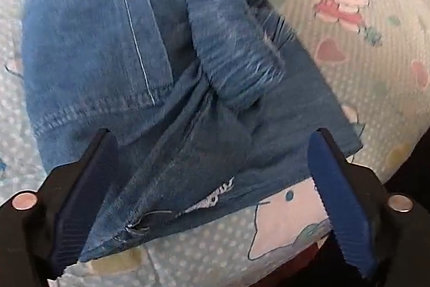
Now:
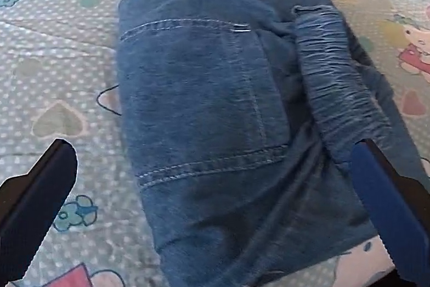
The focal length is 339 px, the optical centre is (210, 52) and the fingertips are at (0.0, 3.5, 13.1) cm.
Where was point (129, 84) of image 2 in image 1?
[27, 44]
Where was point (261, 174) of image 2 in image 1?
[146, 114]
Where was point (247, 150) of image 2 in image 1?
[130, 92]
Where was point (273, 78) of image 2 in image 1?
[158, 25]
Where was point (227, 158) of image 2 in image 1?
[110, 100]
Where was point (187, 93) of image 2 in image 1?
[76, 45]
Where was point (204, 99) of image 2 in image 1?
[92, 49]
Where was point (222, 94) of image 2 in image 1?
[107, 42]
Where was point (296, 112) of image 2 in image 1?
[186, 57]
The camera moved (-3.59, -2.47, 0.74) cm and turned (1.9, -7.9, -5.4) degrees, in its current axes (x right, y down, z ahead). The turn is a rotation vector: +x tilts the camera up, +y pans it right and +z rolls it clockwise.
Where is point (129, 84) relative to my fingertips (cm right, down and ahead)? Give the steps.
Match in image 1: (27, 44)
Lens distortion: too large to triangulate
Estimated depth ≈ 18.7 cm
Right of the camera = (x − centre x) × depth ÷ focal length = (129 − 210) × 18.7 ÷ 339 = -4.5 cm
Down from the camera = (y − centre y) × depth ÷ focal length = (84 − 52) × 18.7 ÷ 339 = 1.8 cm
Offset = (right, down, depth) − fingertips = (-4.5, 1.8, 18.7) − (0.0, 3.5, 13.1) = (-4.5, -1.7, 5.6) cm
Would closing now pinch that exact spot? no
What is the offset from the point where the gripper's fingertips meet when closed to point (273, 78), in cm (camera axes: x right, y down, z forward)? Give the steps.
Match in image 1: (158, 25)
Lens distortion: small
With the camera's turn undone = (158, 25) rotated by (-1.9, 7.9, 5.4) degrees = (207, 34)
Disparity in x = 207 − 273 = -66 px
Pixels from centre = 207 − 210 = -3 px
Depth = (focal length × move right − pixels from centre × move ahead) ÷ disparity = (339 × (-3.59) − (-3) × 0.74) ÷ (-66) = (-1217.01 − (-2.22)) ÷ (-66) = -1214.79 ÷ (-66) = 18.4 cm
Right of the camera = (x − centre x) × depth ÷ focal length = (273 − 210) × 18.4 ÷ 339 = 3.4 cm
Down from the camera = (y − centre y) × depth ÷ focal length = (78 − 52) × 18.4 ÷ 339 = 1.4 cm
Offset = (right, down, depth) − fingertips = (3.4, 1.4, 18.4) − (0.0, 3.5, 13.1) = (3.4, -2.1, 5.3) cm
Would closing now pinch that exact spot? no
